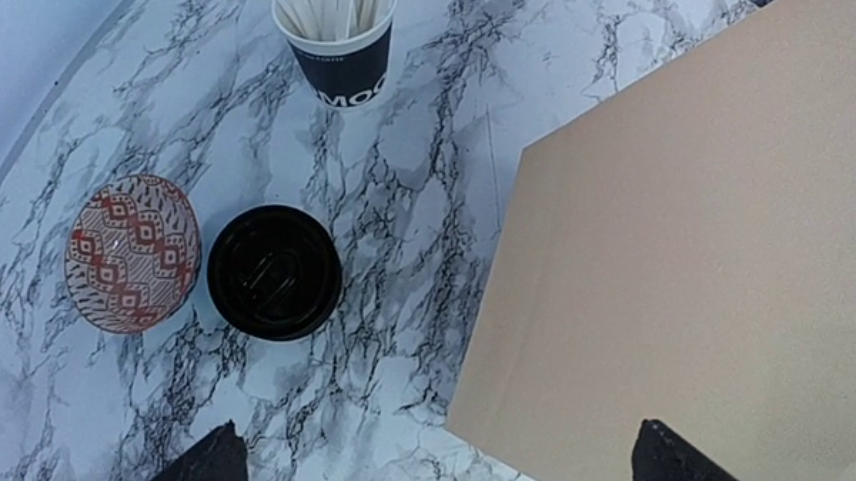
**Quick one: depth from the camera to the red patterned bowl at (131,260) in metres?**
about 0.332 meters

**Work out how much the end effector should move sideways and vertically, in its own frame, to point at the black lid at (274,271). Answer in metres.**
left 0.111 meters; down 0.086 meters

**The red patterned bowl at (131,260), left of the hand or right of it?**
left

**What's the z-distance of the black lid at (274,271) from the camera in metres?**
about 0.317 meters

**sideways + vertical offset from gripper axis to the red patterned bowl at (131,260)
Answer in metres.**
left 0.243 meters; down 0.090 meters

